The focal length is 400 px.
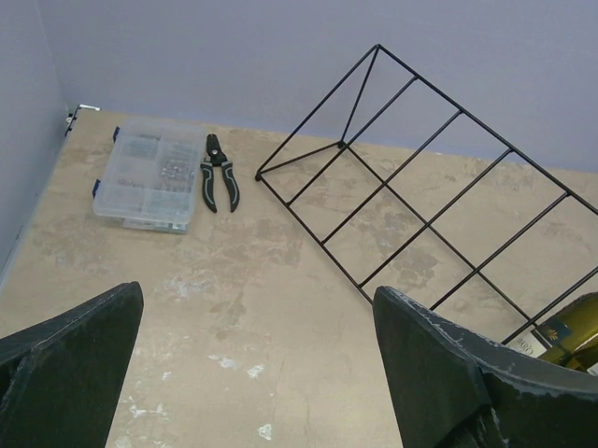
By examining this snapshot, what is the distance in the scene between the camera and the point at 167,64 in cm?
66.8

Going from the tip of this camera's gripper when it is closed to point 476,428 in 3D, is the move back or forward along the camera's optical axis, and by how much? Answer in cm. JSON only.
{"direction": "back", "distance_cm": 7.2}

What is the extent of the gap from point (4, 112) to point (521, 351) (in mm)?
714

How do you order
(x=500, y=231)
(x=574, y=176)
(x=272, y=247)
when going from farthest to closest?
(x=574, y=176) → (x=500, y=231) → (x=272, y=247)

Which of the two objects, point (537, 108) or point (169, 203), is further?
point (537, 108)

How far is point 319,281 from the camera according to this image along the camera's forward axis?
23.43 inches

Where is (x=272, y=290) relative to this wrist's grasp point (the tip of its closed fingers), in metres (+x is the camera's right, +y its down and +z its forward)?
(-0.023, 0.069, 0.422)

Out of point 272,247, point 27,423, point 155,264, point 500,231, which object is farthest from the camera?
point 500,231

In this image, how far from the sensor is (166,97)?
713 mm

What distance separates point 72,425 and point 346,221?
1.924 ft

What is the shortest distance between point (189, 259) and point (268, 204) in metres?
0.164

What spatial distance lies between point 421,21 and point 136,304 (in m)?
0.658

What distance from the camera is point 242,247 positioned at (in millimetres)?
600

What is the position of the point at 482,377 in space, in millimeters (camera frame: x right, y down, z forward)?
(33, 28, 74)

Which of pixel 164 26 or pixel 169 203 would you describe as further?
pixel 164 26

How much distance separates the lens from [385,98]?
2.458 feet

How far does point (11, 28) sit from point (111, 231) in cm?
30.3

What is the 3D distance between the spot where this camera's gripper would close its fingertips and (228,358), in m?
0.386

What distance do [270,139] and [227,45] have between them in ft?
0.596

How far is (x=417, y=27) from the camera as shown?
0.648 meters

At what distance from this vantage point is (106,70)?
66.6 cm

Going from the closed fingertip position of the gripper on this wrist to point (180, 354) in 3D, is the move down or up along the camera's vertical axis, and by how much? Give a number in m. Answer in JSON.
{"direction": "down", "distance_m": 0.136}

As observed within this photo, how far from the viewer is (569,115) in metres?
0.797

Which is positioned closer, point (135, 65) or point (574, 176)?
point (135, 65)

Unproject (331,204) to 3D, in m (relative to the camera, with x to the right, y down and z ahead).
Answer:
(0.054, -0.032, 0.691)

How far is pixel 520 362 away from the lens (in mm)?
82

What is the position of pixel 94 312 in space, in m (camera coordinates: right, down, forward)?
(-0.056, 0.024, 0.107)
